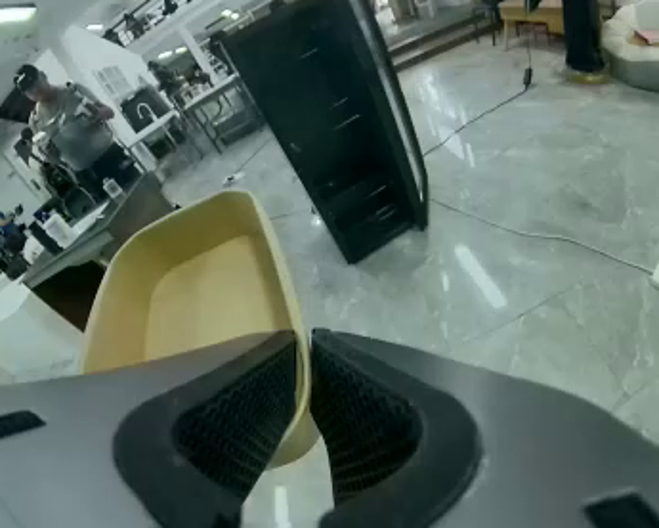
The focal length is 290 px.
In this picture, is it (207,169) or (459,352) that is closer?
(459,352)

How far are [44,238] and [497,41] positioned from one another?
4.071 m

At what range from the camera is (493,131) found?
1.514 metres

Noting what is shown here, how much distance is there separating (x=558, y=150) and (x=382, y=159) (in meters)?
0.984

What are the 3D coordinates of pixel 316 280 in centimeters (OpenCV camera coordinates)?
(-6.3, 7.9, 140.5)

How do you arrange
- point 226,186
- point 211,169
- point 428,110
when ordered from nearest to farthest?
point 428,110, point 226,186, point 211,169

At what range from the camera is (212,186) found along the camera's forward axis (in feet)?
9.201

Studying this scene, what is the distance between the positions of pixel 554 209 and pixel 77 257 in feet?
6.742

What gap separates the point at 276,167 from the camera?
2447mm

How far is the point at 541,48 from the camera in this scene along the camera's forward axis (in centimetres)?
187.1

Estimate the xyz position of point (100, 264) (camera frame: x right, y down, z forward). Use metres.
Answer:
(-1.221, 0.066, 1.317)

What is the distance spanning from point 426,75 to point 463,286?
243.9 cm

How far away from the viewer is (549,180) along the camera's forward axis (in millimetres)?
1150

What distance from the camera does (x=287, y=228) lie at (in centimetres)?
176.8

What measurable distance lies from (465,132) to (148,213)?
188.2cm

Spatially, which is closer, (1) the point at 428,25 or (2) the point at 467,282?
(2) the point at 467,282

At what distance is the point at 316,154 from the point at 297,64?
1.123 ft

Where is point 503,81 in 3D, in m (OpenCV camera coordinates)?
(1.414, -1.340, 1.804)

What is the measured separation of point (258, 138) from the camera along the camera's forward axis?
10.588 feet

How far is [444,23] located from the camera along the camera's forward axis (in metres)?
2.716

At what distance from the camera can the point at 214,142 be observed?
3.443 metres

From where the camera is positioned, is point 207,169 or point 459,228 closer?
point 459,228

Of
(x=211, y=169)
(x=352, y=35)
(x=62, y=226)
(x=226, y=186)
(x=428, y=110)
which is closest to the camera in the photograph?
(x=352, y=35)
